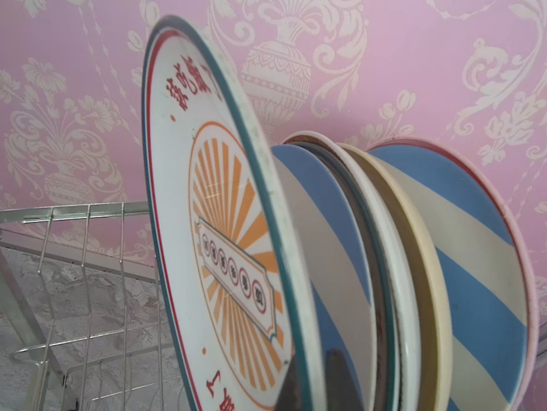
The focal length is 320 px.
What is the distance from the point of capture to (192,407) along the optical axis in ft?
0.69

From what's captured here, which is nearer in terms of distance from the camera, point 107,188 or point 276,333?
point 276,333

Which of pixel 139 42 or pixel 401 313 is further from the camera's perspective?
pixel 139 42

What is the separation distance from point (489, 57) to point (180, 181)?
32.8cm

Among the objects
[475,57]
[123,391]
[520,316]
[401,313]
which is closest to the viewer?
[401,313]

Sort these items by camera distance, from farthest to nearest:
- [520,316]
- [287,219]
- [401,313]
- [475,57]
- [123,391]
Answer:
[123,391], [475,57], [520,316], [401,313], [287,219]

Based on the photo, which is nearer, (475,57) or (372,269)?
(372,269)

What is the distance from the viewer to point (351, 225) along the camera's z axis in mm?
142

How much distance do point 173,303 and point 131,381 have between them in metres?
0.34

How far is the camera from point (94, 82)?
0.42m

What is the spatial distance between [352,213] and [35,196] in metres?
0.61

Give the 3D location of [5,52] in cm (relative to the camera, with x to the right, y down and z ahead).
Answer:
(-31.6, -17.3, 42.2)

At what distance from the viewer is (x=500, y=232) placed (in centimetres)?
16.4

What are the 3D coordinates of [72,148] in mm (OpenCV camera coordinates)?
(-283, -78, 502)

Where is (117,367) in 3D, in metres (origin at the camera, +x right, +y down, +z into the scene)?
(-0.220, 0.218, 0.518)

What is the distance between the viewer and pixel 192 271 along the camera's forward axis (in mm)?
223

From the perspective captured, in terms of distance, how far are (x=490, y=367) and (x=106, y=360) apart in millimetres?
507

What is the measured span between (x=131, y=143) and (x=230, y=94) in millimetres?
440

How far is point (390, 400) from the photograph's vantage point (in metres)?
0.12

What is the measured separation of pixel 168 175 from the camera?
21.3cm

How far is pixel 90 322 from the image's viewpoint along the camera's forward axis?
0.50 m

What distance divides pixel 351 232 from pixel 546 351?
708 millimetres

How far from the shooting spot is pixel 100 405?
485 millimetres
